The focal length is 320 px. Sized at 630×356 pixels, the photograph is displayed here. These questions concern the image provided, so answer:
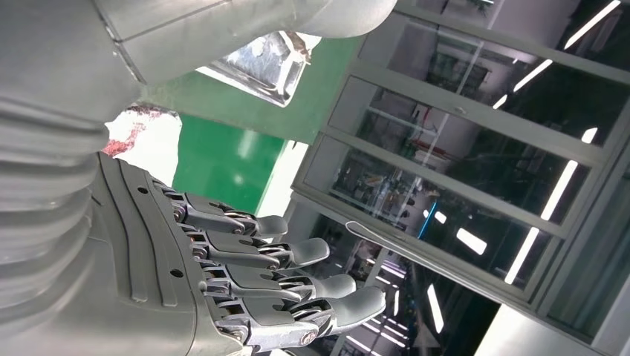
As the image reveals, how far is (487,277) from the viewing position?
2.515 metres

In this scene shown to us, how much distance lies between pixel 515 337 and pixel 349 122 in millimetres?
2182

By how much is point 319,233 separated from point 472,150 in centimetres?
153.7

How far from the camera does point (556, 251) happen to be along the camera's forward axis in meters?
2.367

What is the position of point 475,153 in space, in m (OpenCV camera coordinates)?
(1.360, -0.243, 2.702)

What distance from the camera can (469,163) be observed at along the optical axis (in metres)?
2.719

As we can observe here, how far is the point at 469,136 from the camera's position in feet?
8.919

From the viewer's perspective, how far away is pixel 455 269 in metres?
2.536

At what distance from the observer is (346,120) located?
9.852 ft

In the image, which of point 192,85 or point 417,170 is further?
point 417,170

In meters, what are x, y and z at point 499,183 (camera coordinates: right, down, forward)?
(1.521, 0.015, 2.628)

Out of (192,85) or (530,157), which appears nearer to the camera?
(192,85)

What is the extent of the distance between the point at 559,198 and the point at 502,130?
675mm

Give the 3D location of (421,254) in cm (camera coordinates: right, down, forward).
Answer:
(86.7, 58.9, 260.6)

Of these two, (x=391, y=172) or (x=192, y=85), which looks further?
(x=391, y=172)

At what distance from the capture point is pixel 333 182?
9.785ft

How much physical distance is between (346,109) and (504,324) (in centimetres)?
218.5

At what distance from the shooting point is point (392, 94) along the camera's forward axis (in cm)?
293.7

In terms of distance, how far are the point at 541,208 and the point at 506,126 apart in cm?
70.7

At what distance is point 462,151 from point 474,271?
0.998 meters

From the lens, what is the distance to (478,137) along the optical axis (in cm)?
269.3
